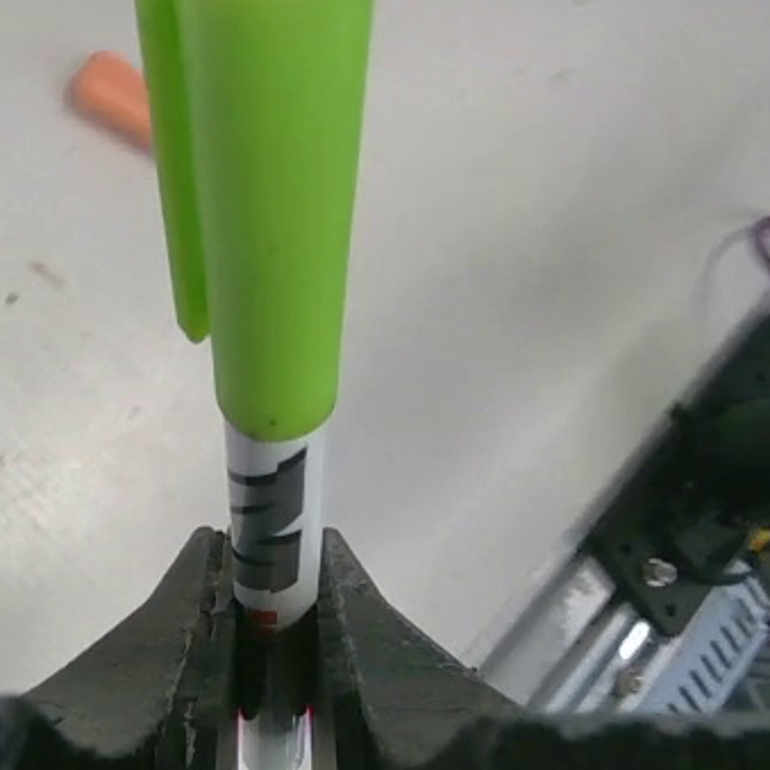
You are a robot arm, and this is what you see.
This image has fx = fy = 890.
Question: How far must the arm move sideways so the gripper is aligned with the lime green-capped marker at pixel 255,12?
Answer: Left: 0.1 centimeters

